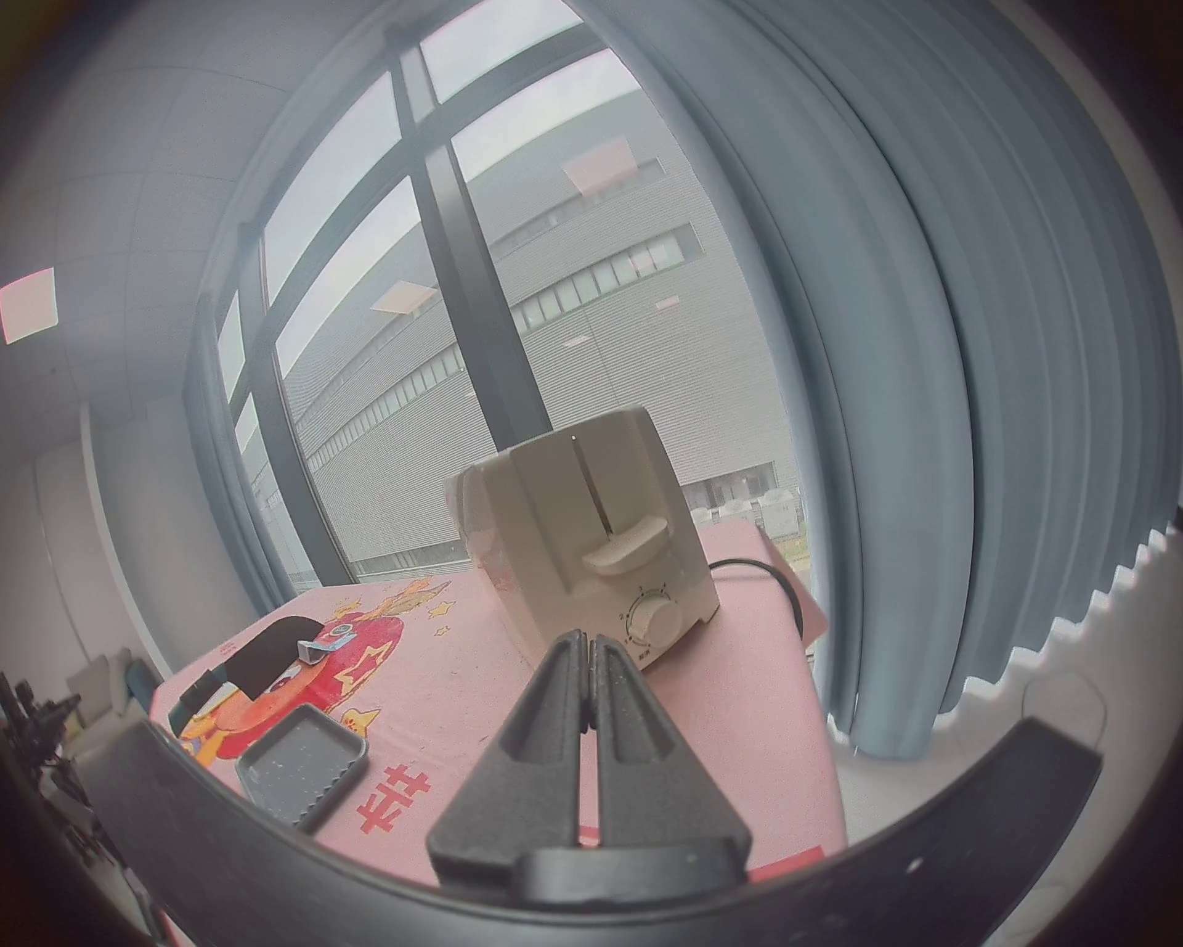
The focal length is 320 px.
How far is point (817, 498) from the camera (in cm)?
42.3
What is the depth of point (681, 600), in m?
0.194
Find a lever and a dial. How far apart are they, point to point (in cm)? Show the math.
Lever: at (625, 544), depth: about 17.2 cm
Dial: at (644, 613), depth: about 17.0 cm
Difference in the image plane: about 4.1 cm
Depth difference = 17.2 - 17.0 = 0.2 cm
Distance = sqrt(difference in the image plane^2 + depth difference^2) = sqrt(4.1^2 + 0.2^2) = 4.1 cm
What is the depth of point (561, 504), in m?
0.167
